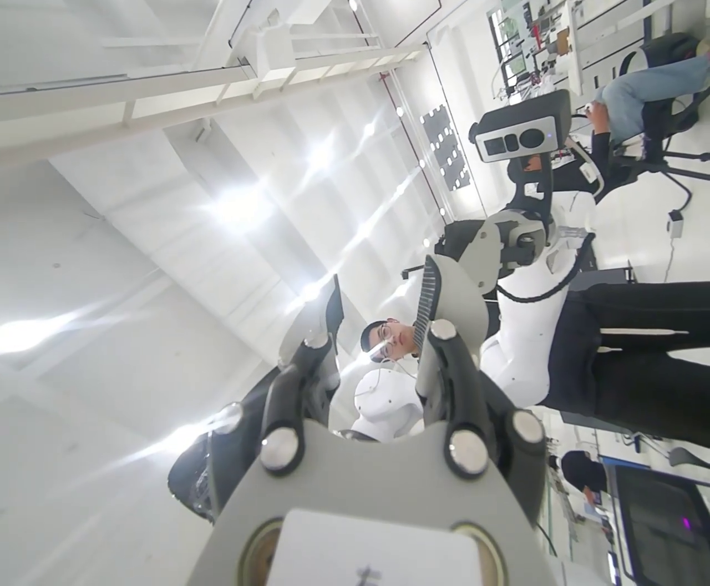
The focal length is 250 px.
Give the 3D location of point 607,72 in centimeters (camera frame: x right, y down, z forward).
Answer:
(214.4, -186.6, 228.4)

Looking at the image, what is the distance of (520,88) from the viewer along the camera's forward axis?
5363mm

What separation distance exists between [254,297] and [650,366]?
6.12m

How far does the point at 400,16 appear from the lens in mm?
6109

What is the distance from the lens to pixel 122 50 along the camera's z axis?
12.866ft

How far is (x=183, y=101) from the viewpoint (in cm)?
459.6

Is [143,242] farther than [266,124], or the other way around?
[266,124]

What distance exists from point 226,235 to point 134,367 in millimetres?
2888

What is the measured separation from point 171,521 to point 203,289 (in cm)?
380.4

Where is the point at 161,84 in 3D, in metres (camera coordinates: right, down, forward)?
(-3.538, -3.123, 4.079)

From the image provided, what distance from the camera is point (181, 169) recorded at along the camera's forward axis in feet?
17.23

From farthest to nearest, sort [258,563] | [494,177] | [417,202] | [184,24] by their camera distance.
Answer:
[417,202] → [494,177] → [184,24] → [258,563]

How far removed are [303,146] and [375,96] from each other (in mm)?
2943

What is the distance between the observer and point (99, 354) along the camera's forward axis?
4060mm

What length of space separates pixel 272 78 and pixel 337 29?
2.58m

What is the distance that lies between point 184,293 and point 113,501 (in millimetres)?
3357

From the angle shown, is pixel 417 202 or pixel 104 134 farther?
pixel 417 202

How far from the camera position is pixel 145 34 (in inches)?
156.36

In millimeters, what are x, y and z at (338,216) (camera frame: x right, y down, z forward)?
(-954, -1456, 6300)

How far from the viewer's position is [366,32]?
6550 millimetres

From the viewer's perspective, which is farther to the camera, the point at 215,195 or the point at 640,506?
the point at 215,195

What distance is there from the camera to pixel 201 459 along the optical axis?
0.52 m

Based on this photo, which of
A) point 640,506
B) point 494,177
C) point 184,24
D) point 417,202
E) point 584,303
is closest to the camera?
point 584,303
